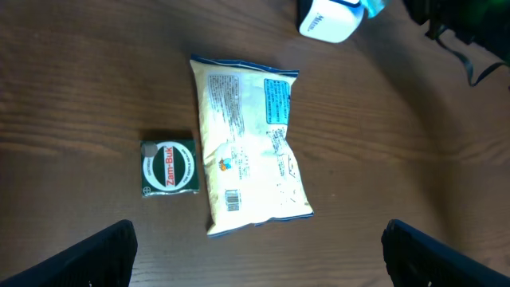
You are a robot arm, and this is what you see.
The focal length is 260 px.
**Question:** The small green box at pixel (169,155): nearer than 30cm to the end effector's fingertips? Reply YES or NO.
**Answer:** YES.

**Question:** How far does the packet at pixel (257,194) lie from the point of view of this shot? Give it in centimeters. Round it.
**Answer:** Around 30cm.

